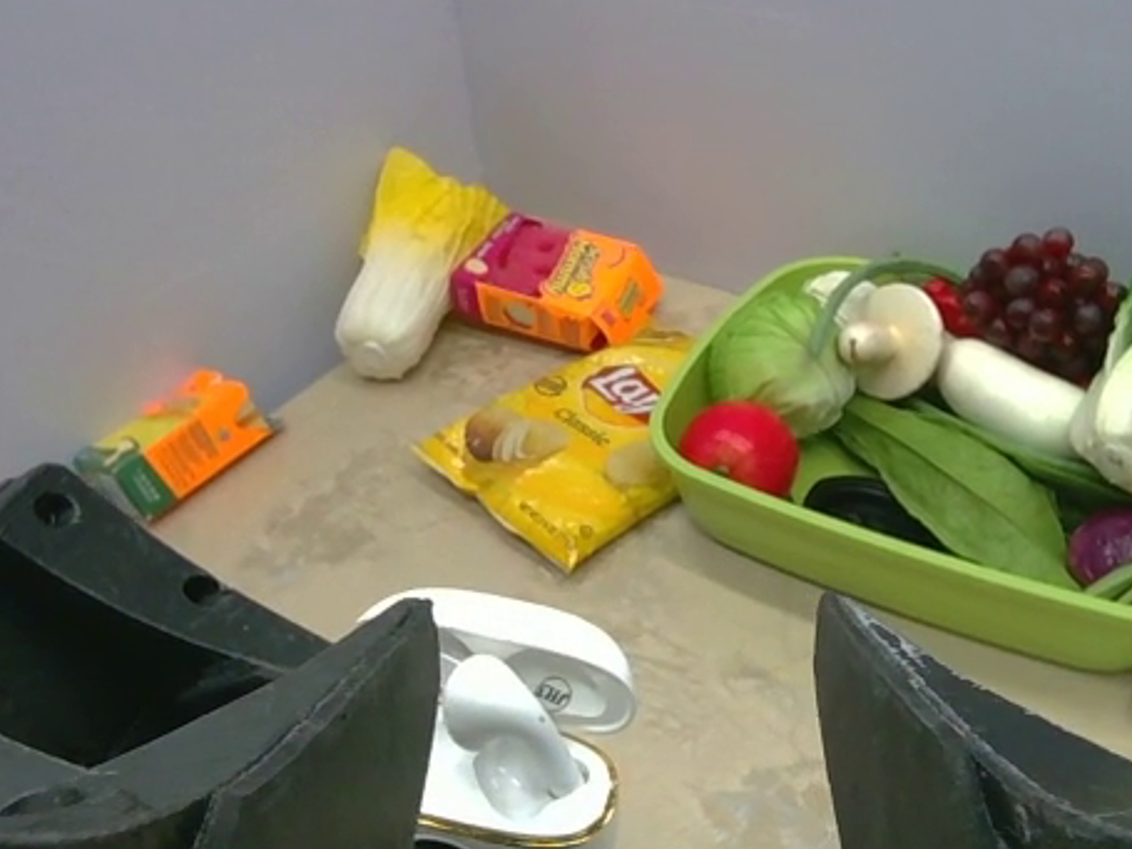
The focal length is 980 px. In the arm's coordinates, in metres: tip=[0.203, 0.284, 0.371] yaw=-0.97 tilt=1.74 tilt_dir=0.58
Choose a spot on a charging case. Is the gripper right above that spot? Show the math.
Charging case: pixel (566, 658)
Spot straight below the gripper: (639, 723)
Offset right in the image: about -0.012 m
Offset up in the image: about 0.008 m
Image right, in the arm's axes = (cos(yaw), sin(yaw)) = (cos(-0.97), sin(-0.97)) = (0.565, -0.825)
Image up, in the arm's axes = (-sin(yaw), cos(yaw)) = (0.825, 0.565)
Move = offset right * image right + offset up * image up = -0.012 * (0.565, -0.825) + 0.008 * (0.825, 0.565) = (0.000, 0.014) m
Target = tip + move = (0.203, 0.284) + (0.000, 0.014) = (0.203, 0.298) m
Distance to move = sqrt(0.000^2 + 0.014^2) = 0.014 m
Lined up (within 0.02 m)? 0.014 < 0.02, so yes
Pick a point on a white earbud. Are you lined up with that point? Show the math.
White earbud: pixel (498, 720)
Spot straight below the gripper: (639, 723)
Offset right in the image: about -0.023 m
Offset up in the image: about -0.003 m
Image right, in the arm's axes = (cos(yaw), sin(yaw)) = (cos(-0.97), sin(-0.97)) = (0.565, -0.825)
Image up, in the arm's axes = (-sin(yaw), cos(yaw)) = (0.825, 0.565)
Move = offset right * image right + offset up * image up = -0.023 * (0.565, -0.825) + (-0.003) * (0.825, 0.565) = (-0.015, 0.017) m
Target = tip + move = (0.203, 0.284) + (-0.015, 0.017) = (0.188, 0.301) m
Distance to move = sqrt((-0.015)^2 + 0.017^2) = 0.023 m
Lined up (within 0.02 m)? 0.023 >= 0.02, so no
